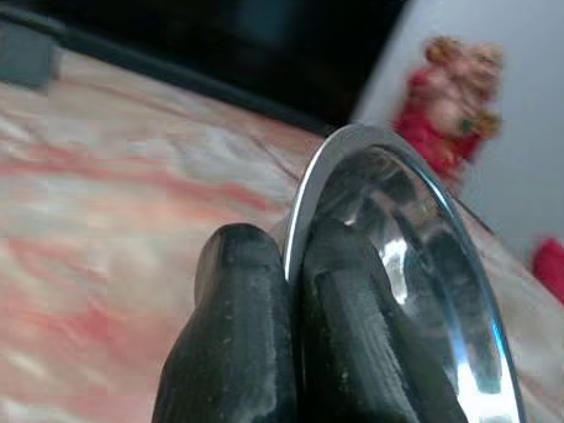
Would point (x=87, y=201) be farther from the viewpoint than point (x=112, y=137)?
nope
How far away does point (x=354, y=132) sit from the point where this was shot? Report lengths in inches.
approximately 5.5 inches
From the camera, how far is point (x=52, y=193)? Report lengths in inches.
approximately 14.8 inches
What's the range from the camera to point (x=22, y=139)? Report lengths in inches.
approximately 17.1 inches
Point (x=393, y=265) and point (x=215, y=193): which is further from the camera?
point (x=215, y=193)
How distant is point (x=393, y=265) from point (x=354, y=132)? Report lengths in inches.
approximately 2.7 inches
